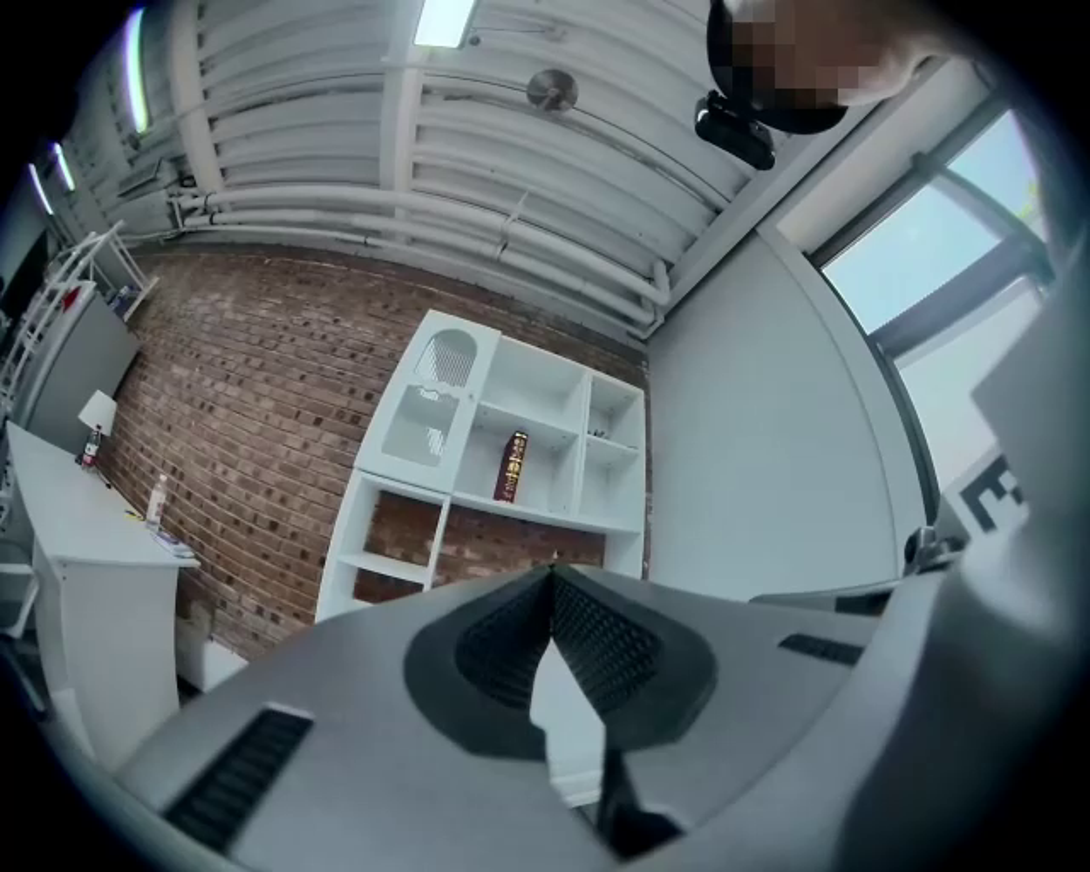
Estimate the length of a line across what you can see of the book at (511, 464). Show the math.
Physical size ≈ 25.6 cm
Edges: (503, 502), (519, 432)
Apparent size = sqrt((519 - 503)^2 + (502 - 432)^2) = 72 px
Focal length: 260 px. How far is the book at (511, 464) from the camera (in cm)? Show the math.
Depth = focal length * physical size / apparent size = 260 * 25.6 / 72 = 92.4 cm
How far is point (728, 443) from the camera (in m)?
1.014
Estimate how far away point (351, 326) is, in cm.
108.5
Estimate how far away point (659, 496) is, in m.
1.317
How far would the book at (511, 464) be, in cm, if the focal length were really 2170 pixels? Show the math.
Depth = focal length * physical size / apparent size = 2170 * 25.6 / 72 = 771.6 cm
